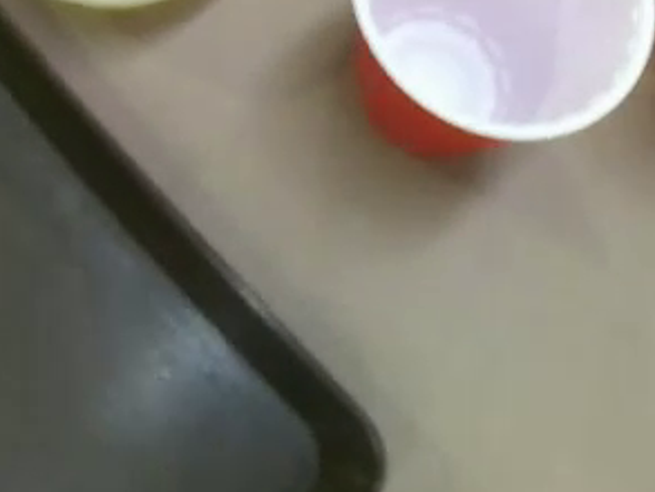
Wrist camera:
(1) the depth at the point at (155, 426)?
A. 12.2 inches
B. 5.0 inches
C. 7.8 inches
Solution: A. 12.2 inches
(2) At what distance from the camera does the point at (48, 209) appear?
A. 26.9 inches
B. 8.4 inches
C. 12.3 inches
D. 18.2 inches
Solution: C. 12.3 inches
(3) From the viewpoint of this shot, is the point at (25, 249) under 30 inches away?
A. No
B. Yes
Solution: B. Yes
(4) Report the depth value at the point at (533, 437).
A. 6.5 inches
B. 13.0 inches
C. 3.3 inches
D. 1.6 inches
Solution: B. 13.0 inches
(5) What's the distance to the point at (155, 224) from the camera position?
A. 12.1 inches
B. 7.6 inches
C. 19.1 inches
Solution: A. 12.1 inches
